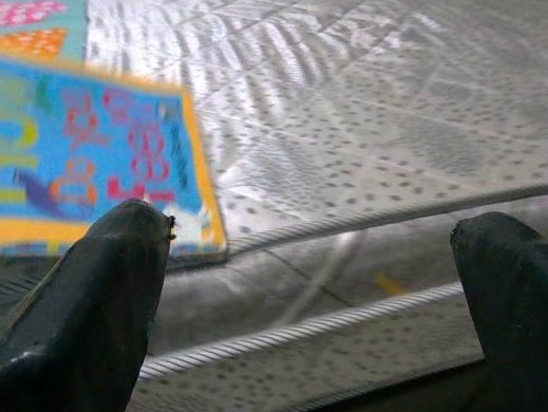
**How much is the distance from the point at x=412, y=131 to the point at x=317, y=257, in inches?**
7.4 in.

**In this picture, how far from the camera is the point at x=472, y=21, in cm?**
69.2 cm.

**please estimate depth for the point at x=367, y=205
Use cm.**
33.0 cm.

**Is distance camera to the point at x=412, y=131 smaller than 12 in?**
No.

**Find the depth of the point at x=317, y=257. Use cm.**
30.2 cm.

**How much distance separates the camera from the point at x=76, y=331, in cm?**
5.8 cm.

